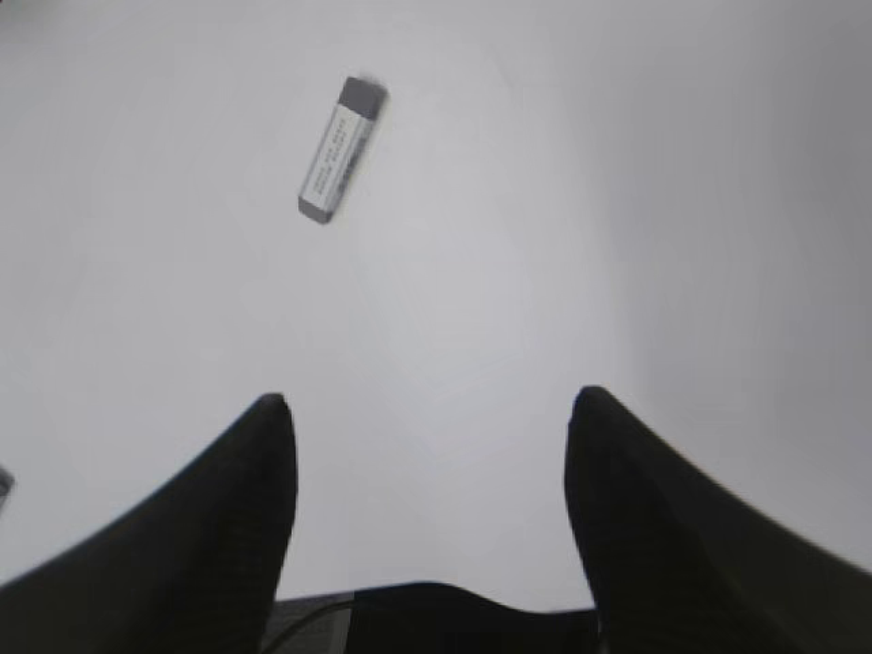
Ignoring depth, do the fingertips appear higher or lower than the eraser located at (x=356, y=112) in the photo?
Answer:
The fingertips are lower in the photo.
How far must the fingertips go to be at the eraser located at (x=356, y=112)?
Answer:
Distance is 7.2 inches.
